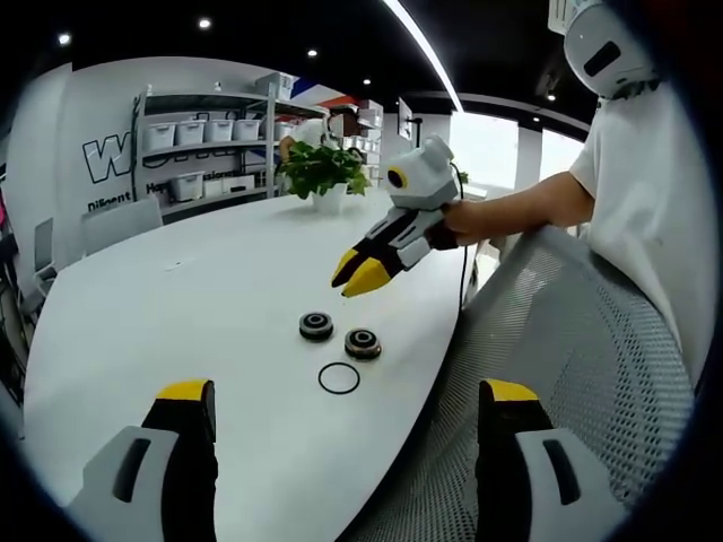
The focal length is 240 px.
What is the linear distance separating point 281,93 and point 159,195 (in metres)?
1.834

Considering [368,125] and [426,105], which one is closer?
[368,125]

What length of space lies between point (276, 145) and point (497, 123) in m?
5.039

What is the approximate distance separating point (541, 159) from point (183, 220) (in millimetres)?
6451

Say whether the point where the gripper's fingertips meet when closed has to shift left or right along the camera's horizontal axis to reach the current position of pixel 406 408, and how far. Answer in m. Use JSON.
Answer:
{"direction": "right", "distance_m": 0.044}

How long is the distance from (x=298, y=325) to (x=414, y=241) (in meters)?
0.188

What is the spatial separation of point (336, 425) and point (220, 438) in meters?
0.110

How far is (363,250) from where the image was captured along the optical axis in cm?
27.5

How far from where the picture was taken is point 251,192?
2.249m

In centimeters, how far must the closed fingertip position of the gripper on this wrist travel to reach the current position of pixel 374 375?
13.9

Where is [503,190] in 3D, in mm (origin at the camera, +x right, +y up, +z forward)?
(3441, 2025, 4619)

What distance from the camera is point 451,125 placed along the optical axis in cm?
465.2

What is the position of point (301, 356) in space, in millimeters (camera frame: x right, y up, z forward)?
(-65, -93, 263)

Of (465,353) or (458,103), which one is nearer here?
(465,353)

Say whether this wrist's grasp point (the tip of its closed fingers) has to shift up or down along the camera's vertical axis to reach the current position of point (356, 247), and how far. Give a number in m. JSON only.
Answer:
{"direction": "up", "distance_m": 0.092}

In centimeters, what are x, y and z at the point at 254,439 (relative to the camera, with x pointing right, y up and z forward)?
(-9.0, -14.4, 16.0)

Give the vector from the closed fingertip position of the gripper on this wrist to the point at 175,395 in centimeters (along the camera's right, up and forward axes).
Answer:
(-8.2, 0.7, -4.4)

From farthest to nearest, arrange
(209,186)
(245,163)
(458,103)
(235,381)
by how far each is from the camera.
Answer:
(458,103) > (245,163) > (209,186) > (235,381)

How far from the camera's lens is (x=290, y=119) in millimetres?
2888

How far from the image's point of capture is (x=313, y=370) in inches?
9.65

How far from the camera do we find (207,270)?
0.448m

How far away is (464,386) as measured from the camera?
0.710ft

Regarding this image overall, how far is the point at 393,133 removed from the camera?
17.020 feet

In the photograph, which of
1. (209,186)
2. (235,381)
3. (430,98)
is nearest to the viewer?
(235,381)

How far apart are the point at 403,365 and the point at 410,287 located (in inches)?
7.52

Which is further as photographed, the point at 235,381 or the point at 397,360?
the point at 397,360

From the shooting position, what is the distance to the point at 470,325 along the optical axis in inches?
12.51
